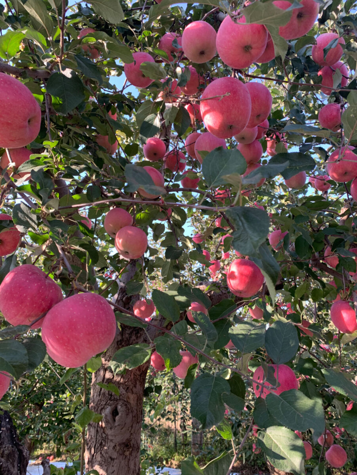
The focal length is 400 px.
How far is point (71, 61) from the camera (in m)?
0.640
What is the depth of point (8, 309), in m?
0.507
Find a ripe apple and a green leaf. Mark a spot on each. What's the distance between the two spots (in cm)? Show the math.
Ripe apple: pixel (78, 329), depth ~ 48.5 cm
Green leaf: pixel (296, 411), depth ~ 45.9 cm
Gap across the image ~ 26.9 cm
Depth gap = 48.5 - 45.9 = 2.6 cm
Straight-line distance = sqrt(gap across the image**2 + depth gap**2) = sqrt(26.9**2 + 2.6**2) = 27.0 cm
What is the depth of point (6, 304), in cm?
50.5
